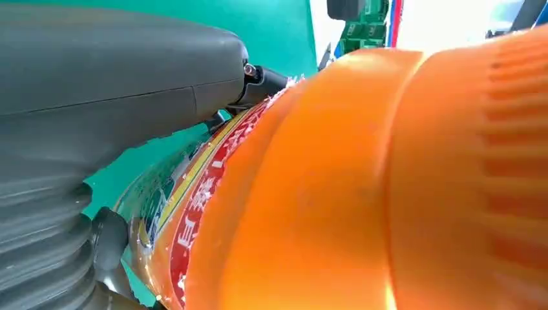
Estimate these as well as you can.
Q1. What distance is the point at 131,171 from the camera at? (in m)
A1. 0.335m

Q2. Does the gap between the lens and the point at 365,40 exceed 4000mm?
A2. No

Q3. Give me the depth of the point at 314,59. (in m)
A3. 0.881m

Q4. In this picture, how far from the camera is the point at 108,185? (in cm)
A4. 31.1cm

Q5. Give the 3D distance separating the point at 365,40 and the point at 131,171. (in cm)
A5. 284.4cm

